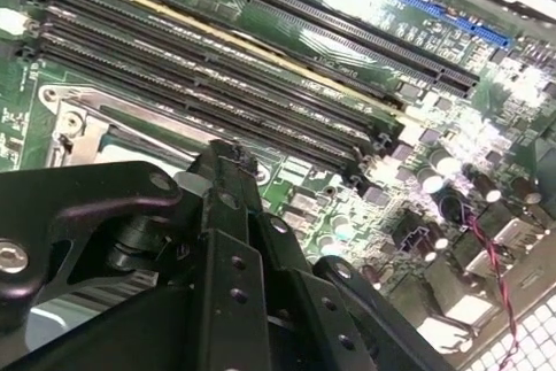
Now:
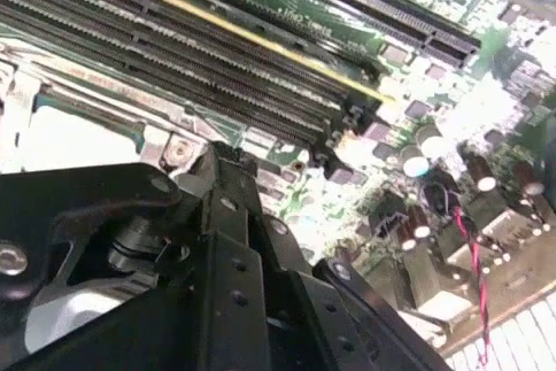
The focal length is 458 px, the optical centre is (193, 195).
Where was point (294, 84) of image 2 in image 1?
[327, 117]
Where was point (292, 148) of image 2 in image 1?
[325, 175]
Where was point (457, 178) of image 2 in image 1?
[466, 195]
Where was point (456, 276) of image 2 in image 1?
[474, 283]
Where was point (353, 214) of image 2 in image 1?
[378, 233]
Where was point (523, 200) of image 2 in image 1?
[523, 211]
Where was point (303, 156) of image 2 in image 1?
[334, 182]
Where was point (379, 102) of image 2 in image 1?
[401, 128]
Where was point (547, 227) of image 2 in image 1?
[548, 232]
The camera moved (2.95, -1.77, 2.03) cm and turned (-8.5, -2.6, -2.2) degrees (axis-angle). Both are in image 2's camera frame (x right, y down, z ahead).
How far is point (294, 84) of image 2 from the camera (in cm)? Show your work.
In image 1: (327, 117)
Lens distortion: small
Corrected for the turn = (327, 117) rotated by (8.5, 2.6, 2.2) degrees = (360, 49)
Disparity in x = 360 − 294 = 66 px
Pixels from centre = 360 − 193 = 167 px
Depth = (focal length × move right − pixels from centre × move ahead) / disparity = (458 × 2.95 − 167 × 2.03) / 66 = (1351.1 − 339.01) / 66 = 1012.09 / 66 = 15.3 cm
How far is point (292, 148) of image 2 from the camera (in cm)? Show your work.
In image 1: (325, 175)
Lens distortion: small
Corrected for the turn = (325, 175) rotated by (8.5, 2.6, 2.2) degrees = (352, 111)
Disparity in x = 352 − 292 = 60 px
Pixels from centre = 352 − 193 = 159 px
Depth = (focal length × move right − pixels from centre × move ahead) / disparity = (458 × 2.95 − 159 × 2.03) / 60 = (1351.1 − 322.77) / 60 = 1028.33 / 60 = 17.1 cm
